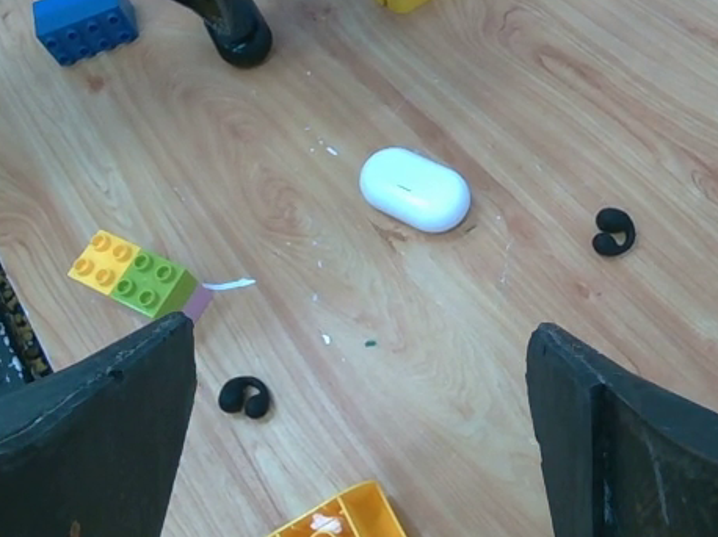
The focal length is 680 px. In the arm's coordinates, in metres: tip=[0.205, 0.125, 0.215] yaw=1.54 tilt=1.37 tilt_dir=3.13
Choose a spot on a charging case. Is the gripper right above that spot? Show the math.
Charging case: at (414, 188)
Going straight down, the gripper lands at: (431, 483)
Offset right in the image ≈ -0.003 m
Offset up in the image ≈ 0.154 m
Image right, in the arm's axes = (cos(yaw), sin(yaw)) = (cos(1.54), sin(1.54)) = (0.031, 1.000)
Image up, in the arm's axes = (-sin(yaw), cos(yaw)) = (-1.000, 0.031)
Move = offset right * image right + offset up * image up = -0.003 * (0.031, 1.000) + 0.154 * (-1.000, 0.031) = (-0.154, 0.002) m
Goal = tip + move = (0.205, 0.125) + (-0.154, 0.002) = (0.051, 0.127) m
Length of the move = sqrt((-0.154)^2 + 0.002^2) = 0.154 m
Lined up (within 0.02 m)? 0.154 >= 0.02, so no
